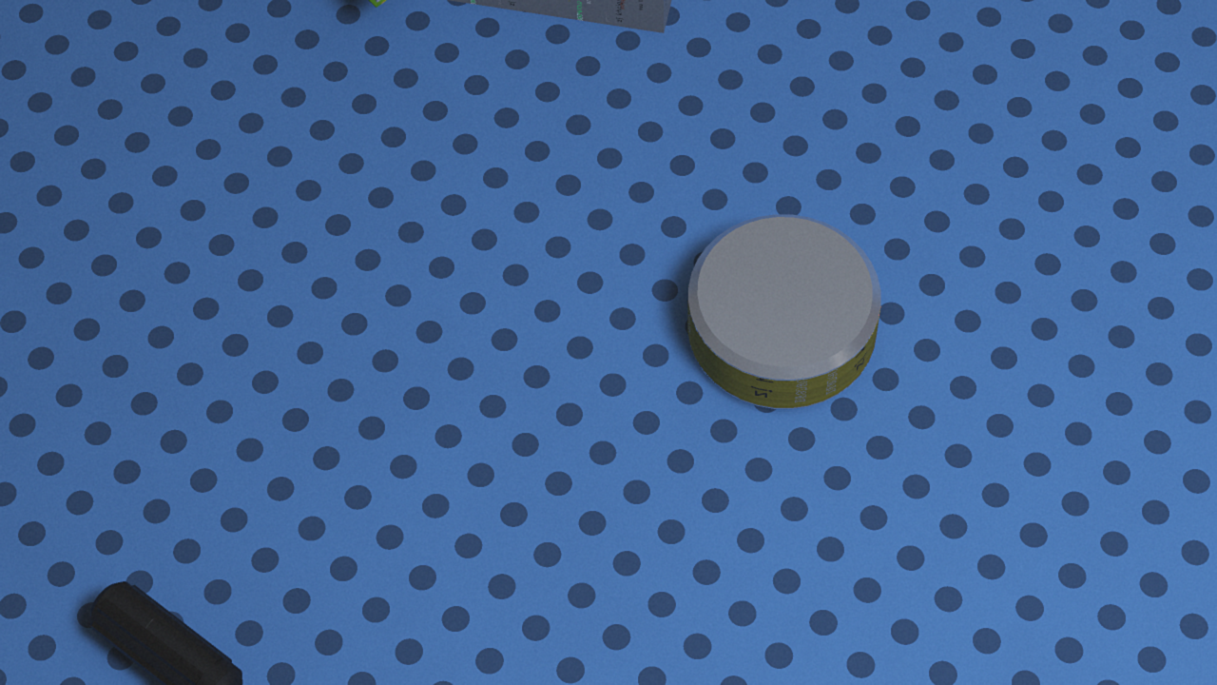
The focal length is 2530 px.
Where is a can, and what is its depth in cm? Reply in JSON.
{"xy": [783, 311], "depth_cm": 110.6}
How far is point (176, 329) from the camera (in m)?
1.148
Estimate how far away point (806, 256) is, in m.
1.120
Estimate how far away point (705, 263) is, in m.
1.119
